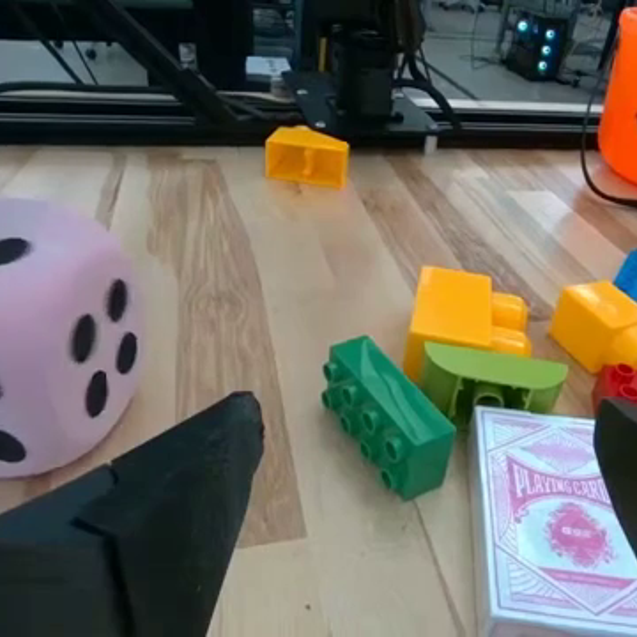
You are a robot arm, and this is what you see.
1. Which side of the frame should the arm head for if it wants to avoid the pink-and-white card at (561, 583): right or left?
Left.
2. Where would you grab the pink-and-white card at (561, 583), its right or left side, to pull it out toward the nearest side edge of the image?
Right.
